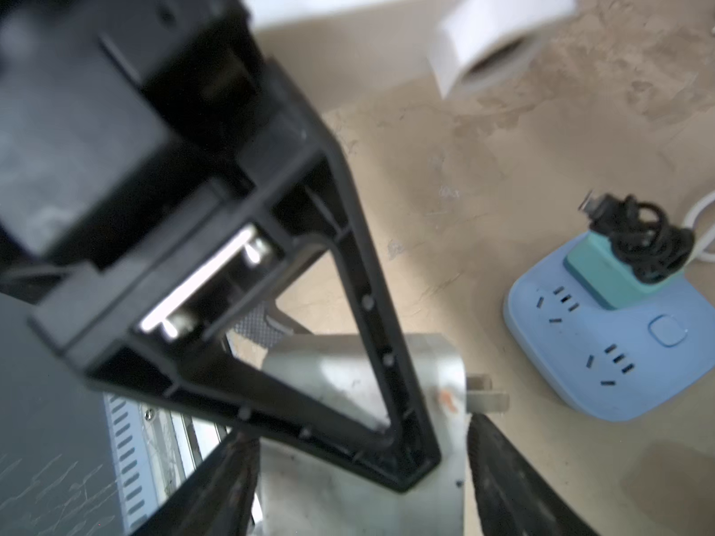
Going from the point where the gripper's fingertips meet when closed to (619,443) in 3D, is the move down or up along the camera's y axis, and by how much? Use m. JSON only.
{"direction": "down", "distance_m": 0.056}

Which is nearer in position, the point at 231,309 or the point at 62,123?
the point at 62,123

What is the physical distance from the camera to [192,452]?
0.907 feet

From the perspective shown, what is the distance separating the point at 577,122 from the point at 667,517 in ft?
0.89

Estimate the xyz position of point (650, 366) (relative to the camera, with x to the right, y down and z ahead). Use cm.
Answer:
(17.3, 5.4, 17.3)

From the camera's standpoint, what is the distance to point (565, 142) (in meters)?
0.26

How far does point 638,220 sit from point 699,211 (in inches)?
6.45

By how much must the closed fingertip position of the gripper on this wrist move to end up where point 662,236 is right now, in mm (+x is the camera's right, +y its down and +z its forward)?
(123, -62, 26)

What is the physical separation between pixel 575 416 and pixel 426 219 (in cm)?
17.6

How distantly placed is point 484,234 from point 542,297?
0.07m

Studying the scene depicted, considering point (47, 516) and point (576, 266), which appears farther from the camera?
point (47, 516)

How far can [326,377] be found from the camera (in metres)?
0.08

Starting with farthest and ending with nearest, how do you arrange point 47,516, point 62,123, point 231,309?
point 47,516 → point 231,309 → point 62,123

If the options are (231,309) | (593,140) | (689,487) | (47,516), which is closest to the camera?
(231,309)

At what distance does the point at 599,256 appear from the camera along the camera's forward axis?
16.0cm

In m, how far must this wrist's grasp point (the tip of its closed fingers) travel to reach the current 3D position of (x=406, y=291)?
0.17

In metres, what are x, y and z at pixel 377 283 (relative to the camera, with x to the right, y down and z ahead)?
(0.005, 0.003, 0.067)

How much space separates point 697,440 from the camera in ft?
0.59

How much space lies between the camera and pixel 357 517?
86mm

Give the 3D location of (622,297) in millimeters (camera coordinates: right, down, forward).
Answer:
(148, 15, 164)

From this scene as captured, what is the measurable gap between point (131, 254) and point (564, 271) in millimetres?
231

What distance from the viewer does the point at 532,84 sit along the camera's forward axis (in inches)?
11.14

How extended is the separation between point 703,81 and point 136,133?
0.39 metres

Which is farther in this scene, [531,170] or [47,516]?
[47,516]

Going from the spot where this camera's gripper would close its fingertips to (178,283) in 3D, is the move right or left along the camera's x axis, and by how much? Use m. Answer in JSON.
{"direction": "left", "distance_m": 0.037}

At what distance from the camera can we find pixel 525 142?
26.9 centimetres

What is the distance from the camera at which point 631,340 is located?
179mm
